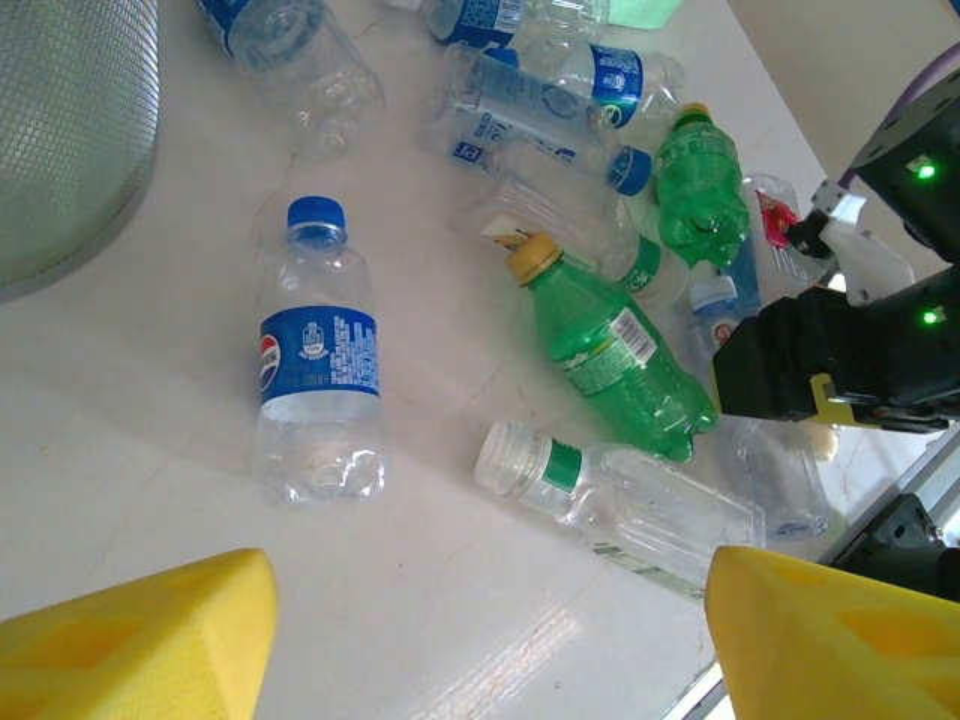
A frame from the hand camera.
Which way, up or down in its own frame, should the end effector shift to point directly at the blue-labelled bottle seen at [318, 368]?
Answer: The gripper should go down.
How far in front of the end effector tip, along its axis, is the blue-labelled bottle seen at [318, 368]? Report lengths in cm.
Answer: Around 16.5cm forward.
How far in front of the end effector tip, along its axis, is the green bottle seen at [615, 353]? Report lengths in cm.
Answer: Around 23.4cm forward.
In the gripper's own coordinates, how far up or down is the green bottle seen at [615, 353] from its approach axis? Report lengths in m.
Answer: Move 0.070m down.
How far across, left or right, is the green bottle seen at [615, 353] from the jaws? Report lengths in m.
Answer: 0.073m right, more or less.
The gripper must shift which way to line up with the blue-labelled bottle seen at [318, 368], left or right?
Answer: I'd say left.
